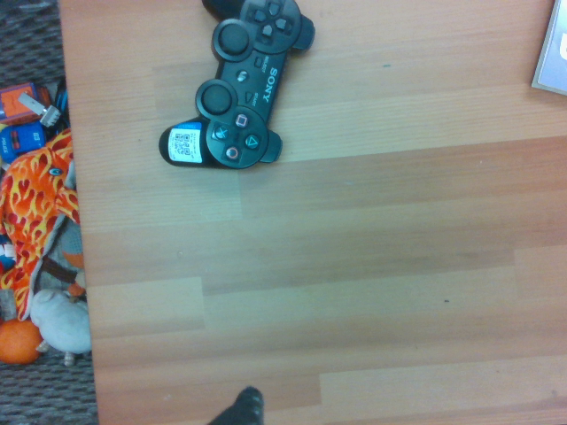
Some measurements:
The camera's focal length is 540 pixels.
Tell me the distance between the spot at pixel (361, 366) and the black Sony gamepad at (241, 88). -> 9.5 inches
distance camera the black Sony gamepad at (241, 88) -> 15.7 inches
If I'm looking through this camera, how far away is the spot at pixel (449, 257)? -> 17.1 inches
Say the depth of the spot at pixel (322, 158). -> 16.9 inches
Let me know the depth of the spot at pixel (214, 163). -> 15.6 inches
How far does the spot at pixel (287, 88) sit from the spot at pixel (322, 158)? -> 2.5 inches
